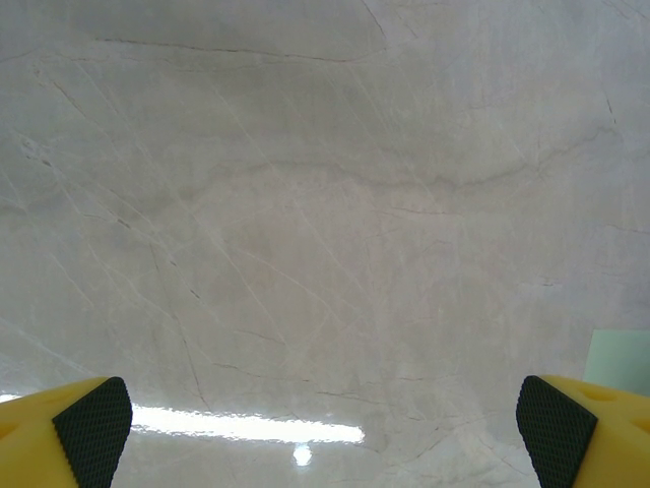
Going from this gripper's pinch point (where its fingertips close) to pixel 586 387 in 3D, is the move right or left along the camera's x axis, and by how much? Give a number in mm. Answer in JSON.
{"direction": "right", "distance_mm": 54}

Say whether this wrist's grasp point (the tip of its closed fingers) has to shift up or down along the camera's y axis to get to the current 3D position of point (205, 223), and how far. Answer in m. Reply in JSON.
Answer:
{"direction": "up", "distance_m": 0.044}

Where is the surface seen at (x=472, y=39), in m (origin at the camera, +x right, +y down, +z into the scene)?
(0.076, -0.103, 0.197)

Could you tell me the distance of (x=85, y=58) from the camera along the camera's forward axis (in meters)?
0.14

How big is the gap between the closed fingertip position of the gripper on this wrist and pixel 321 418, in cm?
11.6

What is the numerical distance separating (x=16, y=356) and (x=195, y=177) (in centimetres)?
9.3

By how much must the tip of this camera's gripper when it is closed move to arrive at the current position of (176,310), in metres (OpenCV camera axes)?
(-0.060, -0.008, 0.071)

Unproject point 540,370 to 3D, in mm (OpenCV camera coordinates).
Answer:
(142, 80, 254)

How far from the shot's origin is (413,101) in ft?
0.62

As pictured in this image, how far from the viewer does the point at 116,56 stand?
14.2 centimetres

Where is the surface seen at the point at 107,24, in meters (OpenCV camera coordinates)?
(-0.075, -0.078, 0.139)

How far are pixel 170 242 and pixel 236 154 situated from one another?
4.4cm

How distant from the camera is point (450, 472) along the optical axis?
0.778ft

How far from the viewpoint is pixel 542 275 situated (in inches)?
9.50

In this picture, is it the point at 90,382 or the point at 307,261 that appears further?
the point at 307,261

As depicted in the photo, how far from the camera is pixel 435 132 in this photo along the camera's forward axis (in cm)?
19.7

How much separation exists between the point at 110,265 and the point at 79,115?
55 mm

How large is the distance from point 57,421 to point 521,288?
23.6 cm

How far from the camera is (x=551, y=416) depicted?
80 mm

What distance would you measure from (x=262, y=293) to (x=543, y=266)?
0.17 m

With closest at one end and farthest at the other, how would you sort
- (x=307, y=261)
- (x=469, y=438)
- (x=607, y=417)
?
1. (x=607, y=417)
2. (x=307, y=261)
3. (x=469, y=438)

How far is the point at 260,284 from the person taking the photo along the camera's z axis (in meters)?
0.17

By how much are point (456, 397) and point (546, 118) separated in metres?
0.17

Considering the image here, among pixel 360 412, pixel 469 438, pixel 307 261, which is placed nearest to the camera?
pixel 307 261

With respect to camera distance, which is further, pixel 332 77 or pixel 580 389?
pixel 332 77

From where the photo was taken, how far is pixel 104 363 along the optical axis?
0.512ft
